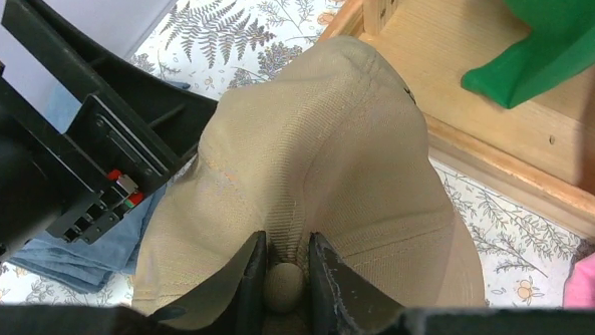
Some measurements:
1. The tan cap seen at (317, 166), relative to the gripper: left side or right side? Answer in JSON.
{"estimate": "right"}
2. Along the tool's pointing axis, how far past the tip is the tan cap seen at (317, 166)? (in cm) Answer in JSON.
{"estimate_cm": 2.8}
